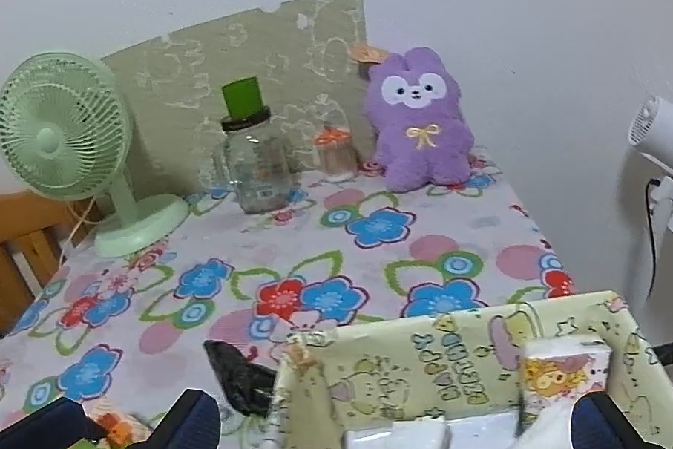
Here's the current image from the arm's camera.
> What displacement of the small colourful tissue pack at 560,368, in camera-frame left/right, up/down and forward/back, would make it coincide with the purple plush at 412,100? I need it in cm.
left: 6.6 cm, up: 28.5 cm, forward: 36.3 cm
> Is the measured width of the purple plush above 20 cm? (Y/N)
N
